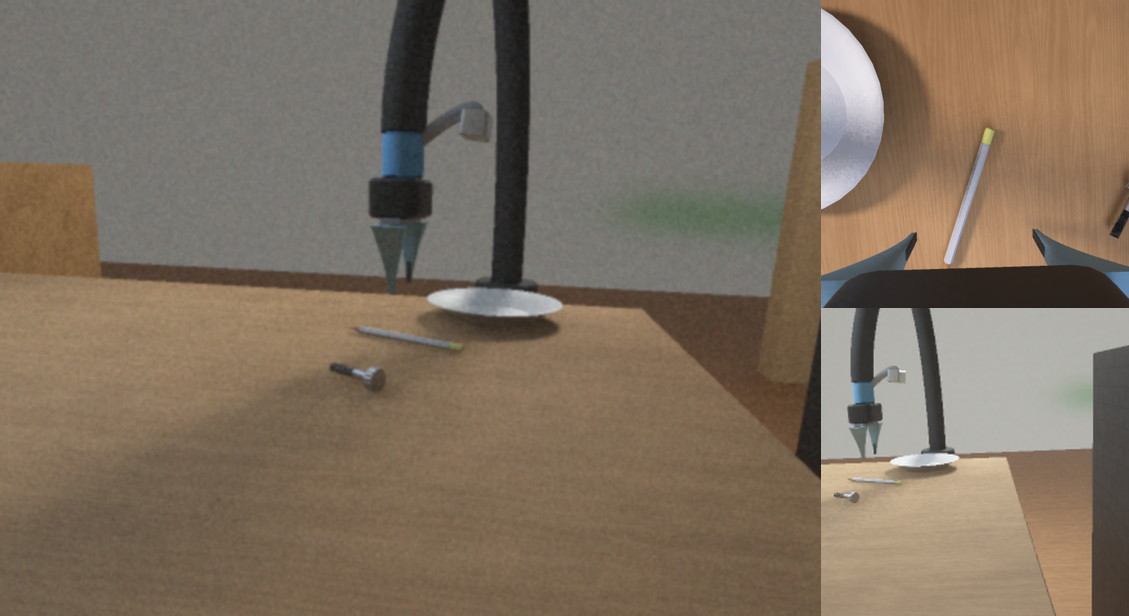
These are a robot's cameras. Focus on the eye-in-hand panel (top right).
Prompt: What's the distance from my viewpoint to pixel (960, 178)? (in cm) Use a full sentence.
Response: The distance between the lens and pixel (960, 178) is 20.0 centimeters.

Prompt: Compute the depth of the pencil near (968, 196) in camera coordinates. (in cm) Use a full sentence.
Response: The pencil near (968, 196) has a depth from the camera of 19.5 centimeters.

Prompt: Find the distance between pixel (982, 157) and the camera. (in cm) Use a full sentence.
Response: Pixel (982, 157) appears at a camera distance of 19.2 centimeters.

Prompt: Need depth of pixel (1043, 46) from the camera. (in cm) Use a full sentence.
Response: The estimated depth of pixel (1043, 46) from the camera is 19.2 centimeters.

Prompt: Pixel (869, 9) is how far from the camera? (in cm) Use a full sentence.
Response: The distance from the camera to pixel (869, 9) is 18.4 centimeters.

Prompt: I want to know how far pixel (1008, 186) is from the camera. (in cm) Use a full sentence.
Response: The camera sees pixel (1008, 186) at a depth of 20.3 centimeters.

Prompt: Tell me how far into the scene pixel (1031, 1) sits, measured from the camera. (in cm) Use a full sentence.
Response: Pixel (1031, 1) appears at a camera distance of 18.8 centimeters.

